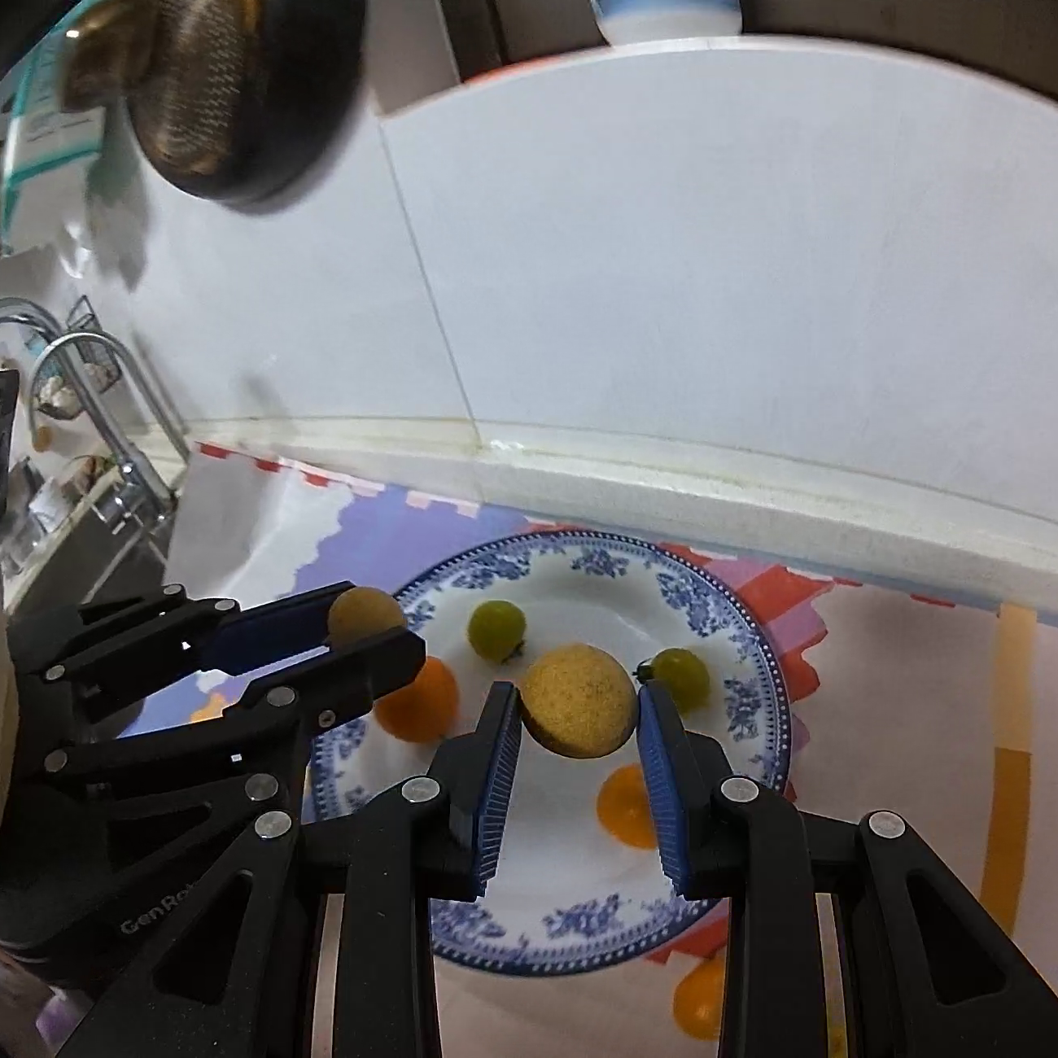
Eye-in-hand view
### I'm about to grab the yellow-brown round fruit @ [578, 696]. How wide is it, in centimeters? Answer in JSON.
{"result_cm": 2.5}

### Which sits in front relative to the camera, the yellow-brown round fruit @ [578, 696] or the chrome faucet @ [148, 490]? Answer in JSON.
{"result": "yellow-brown round fruit"}

